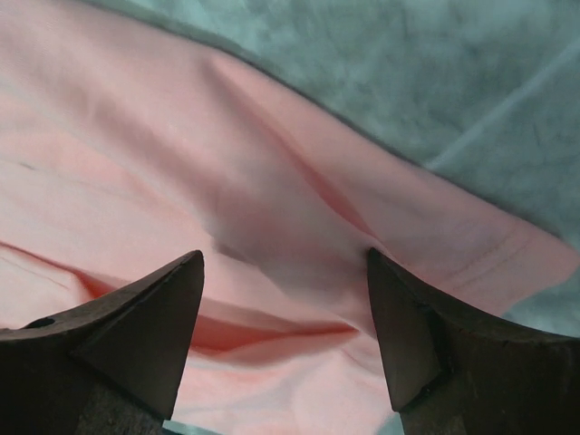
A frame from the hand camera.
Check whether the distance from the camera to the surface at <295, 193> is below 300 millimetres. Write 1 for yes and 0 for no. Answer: 1
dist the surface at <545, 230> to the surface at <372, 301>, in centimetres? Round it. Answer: 7
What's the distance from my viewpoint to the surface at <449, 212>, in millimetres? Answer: 132
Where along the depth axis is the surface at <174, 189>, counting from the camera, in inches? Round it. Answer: 6
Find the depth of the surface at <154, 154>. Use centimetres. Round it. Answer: 14
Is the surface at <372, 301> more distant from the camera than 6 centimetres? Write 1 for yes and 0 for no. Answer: 1
